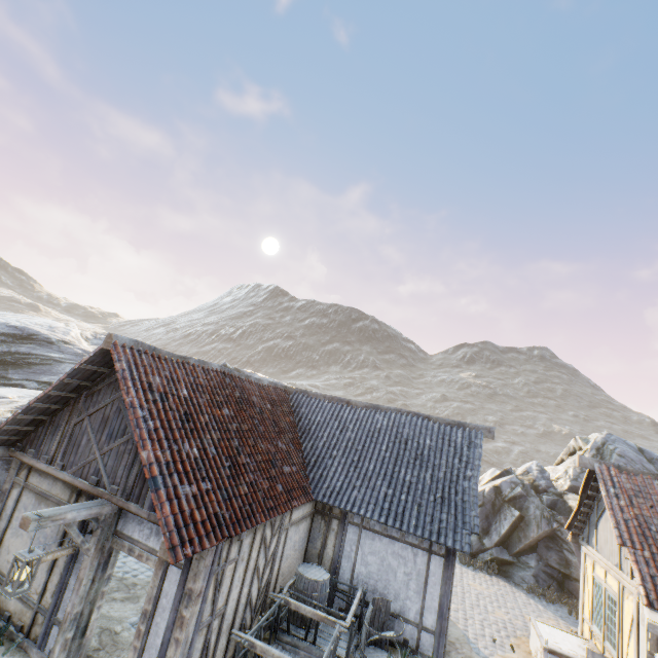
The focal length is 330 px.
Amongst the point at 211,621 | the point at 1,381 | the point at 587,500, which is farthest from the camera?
the point at 1,381

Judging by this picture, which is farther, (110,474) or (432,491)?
(432,491)

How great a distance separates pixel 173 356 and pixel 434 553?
8675 millimetres

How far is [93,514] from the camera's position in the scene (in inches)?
232

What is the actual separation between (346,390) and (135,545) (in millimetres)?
72389

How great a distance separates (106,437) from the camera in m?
6.78

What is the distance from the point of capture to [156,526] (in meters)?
6.10

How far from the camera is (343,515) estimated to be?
10008 millimetres

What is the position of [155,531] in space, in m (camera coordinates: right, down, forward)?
(-3.20, 3.73, 6.08)

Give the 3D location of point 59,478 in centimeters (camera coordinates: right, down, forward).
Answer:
(-587, 325, 716)

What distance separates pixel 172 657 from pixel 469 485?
7723mm

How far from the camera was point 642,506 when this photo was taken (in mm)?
9078

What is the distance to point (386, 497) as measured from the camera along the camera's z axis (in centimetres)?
941

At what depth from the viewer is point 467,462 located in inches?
393

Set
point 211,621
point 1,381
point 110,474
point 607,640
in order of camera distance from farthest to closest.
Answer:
1. point 1,381
2. point 607,640
3. point 110,474
4. point 211,621

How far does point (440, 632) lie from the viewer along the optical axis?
27.7 feet

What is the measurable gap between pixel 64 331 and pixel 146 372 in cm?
2090

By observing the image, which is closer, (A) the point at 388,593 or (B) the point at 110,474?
(B) the point at 110,474

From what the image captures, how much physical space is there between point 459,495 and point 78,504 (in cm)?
887

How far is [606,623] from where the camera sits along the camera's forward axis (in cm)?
919

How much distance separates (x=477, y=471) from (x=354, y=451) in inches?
146

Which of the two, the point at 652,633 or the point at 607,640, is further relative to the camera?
the point at 607,640

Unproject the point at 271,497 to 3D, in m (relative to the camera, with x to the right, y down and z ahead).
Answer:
(-1.36, 4.01, 7.85)
